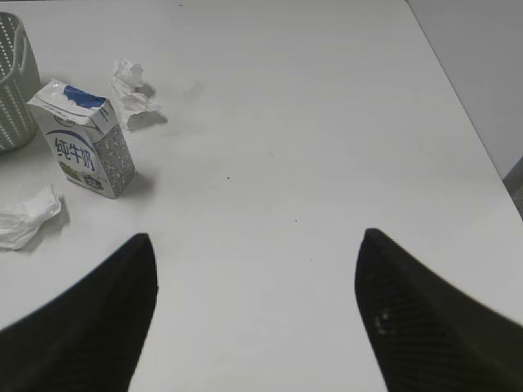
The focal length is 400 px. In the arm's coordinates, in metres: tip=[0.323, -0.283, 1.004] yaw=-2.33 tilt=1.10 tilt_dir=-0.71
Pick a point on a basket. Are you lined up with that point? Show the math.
Basket: at (19, 71)
Spot straight below the gripper: below the picture
Error right in the picture ~ -0.265 m
Error up in the picture ~ 0.311 m
Picture right, in the arm's axes = (cos(yaw), sin(yaw)) = (cos(-2.33), sin(-2.33)) = (-0.688, -0.725)
Picture up, in the arm's axes = (-sin(yaw), cos(yaw)) = (0.725, -0.688)
Move = error right * picture right + error up * picture up = -0.265 * (-0.688, -0.725) + 0.311 * (0.725, -0.688) = (0.408, -0.022) m
Target = tip + move = (0.323, -0.283) + (0.408, -0.022) = (0.731, -0.305) m
Distance to move = sqrt(0.408**2 + (-0.022)**2) = 0.409 m
Lined up (within 0.02 m)? 0.409 >= 0.02, so no
